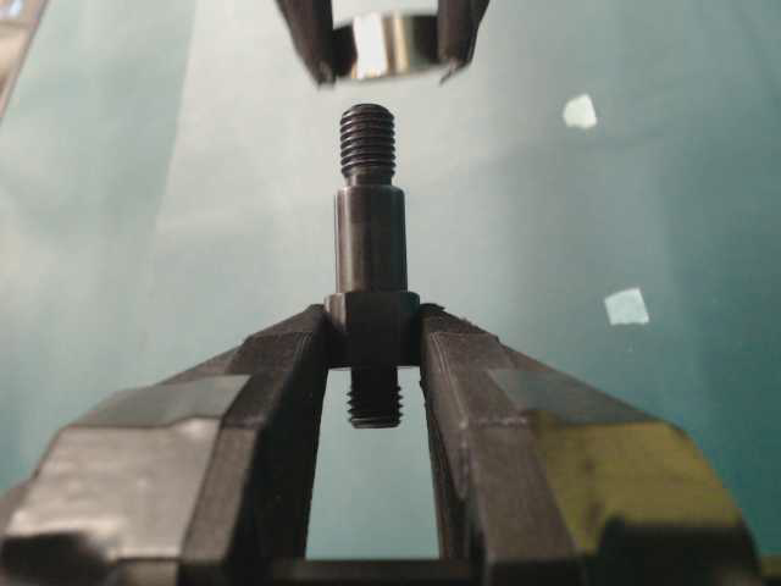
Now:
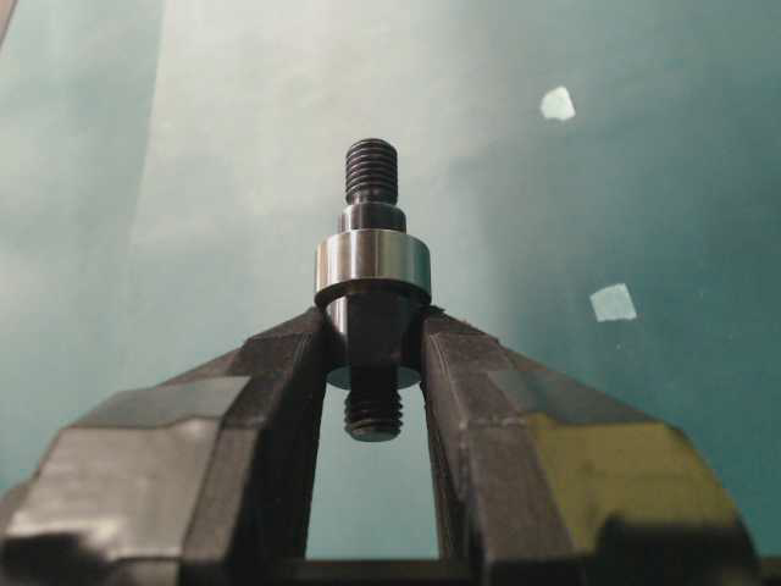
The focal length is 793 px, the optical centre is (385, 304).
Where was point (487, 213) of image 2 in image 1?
[506, 214]
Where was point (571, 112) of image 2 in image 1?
[594, 121]
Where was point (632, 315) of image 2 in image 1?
[645, 319]
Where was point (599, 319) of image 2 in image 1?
[612, 322]
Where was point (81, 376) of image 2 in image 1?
[102, 359]
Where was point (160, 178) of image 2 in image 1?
[187, 169]
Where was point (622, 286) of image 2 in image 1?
[636, 291]
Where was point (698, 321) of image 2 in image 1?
[709, 328]
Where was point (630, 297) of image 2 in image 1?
[643, 302]
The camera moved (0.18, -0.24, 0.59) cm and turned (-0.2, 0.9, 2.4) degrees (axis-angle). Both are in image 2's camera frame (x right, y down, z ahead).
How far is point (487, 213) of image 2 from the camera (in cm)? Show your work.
Match in image 1: (506, 214)
Lens distortion: small
With the camera's turn undone = (506, 214) rotated by (0.2, -0.9, -2.4) degrees = (489, 207)
Parallax in y = 207 - 213 = -6 px, too small to triangulate
Depth by eye ≈ 23.5 cm
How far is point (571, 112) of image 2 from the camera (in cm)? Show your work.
Match in image 1: (594, 121)
Lens distortion: small
With the camera's turn undone = (594, 121) rotated by (0.2, -0.9, -2.4) degrees = (573, 110)
Parallax in x = 573 - 571 = 2 px, too small to triangulate
Depth by eye ≈ 23.8 cm
